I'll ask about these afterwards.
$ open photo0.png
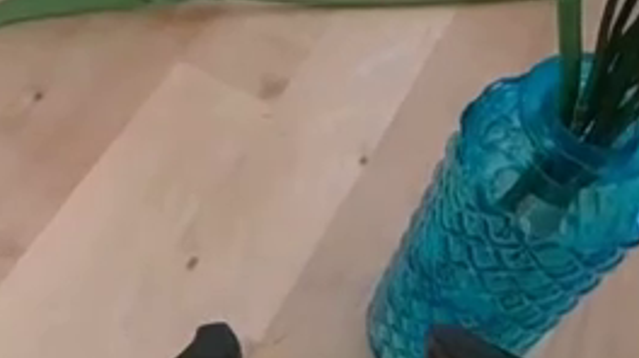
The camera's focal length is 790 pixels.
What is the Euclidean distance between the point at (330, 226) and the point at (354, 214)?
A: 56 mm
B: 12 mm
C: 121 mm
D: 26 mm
B
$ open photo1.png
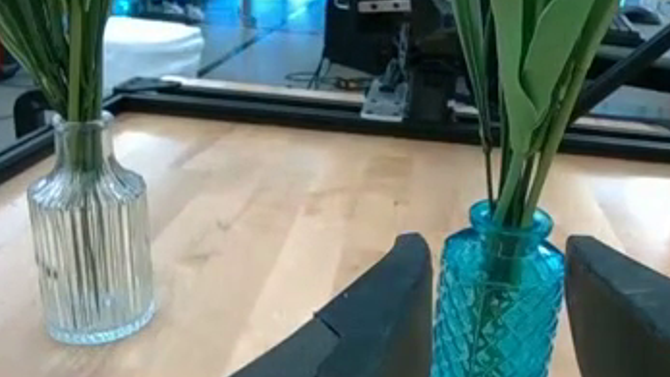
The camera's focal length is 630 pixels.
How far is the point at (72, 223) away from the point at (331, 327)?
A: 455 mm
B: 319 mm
B
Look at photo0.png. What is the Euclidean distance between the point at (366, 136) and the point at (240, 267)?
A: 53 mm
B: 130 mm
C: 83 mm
C
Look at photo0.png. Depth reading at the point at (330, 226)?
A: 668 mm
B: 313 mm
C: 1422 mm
B
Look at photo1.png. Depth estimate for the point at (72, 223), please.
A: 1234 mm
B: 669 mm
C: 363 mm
C
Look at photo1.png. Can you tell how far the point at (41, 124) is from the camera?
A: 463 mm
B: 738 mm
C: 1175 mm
B
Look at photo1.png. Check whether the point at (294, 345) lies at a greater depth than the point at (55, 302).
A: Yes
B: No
B
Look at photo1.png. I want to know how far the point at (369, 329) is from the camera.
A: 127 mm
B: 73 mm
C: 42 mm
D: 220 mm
B
